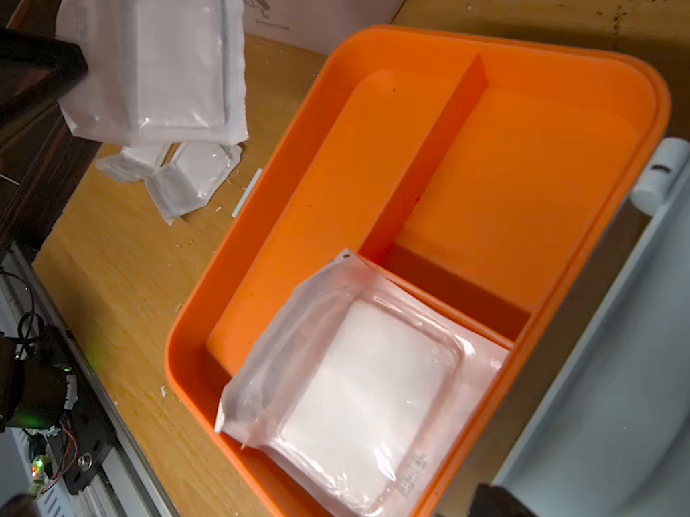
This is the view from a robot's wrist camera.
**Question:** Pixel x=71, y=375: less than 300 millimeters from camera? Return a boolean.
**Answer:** False

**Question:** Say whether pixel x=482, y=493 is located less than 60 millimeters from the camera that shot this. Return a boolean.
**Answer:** False

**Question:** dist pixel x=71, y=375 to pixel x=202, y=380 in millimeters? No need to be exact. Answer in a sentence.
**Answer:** They're about 289 millimeters apart.

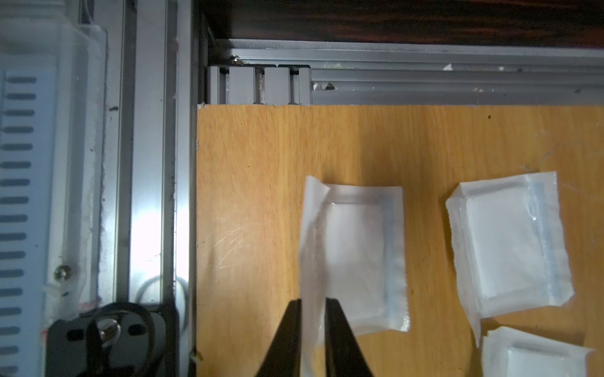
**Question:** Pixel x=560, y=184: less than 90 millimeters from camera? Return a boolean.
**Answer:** False

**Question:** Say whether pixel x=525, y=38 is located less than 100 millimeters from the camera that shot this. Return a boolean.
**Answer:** False

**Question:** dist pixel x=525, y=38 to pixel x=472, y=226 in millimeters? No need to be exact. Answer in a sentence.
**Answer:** They're about 207 millimeters apart.

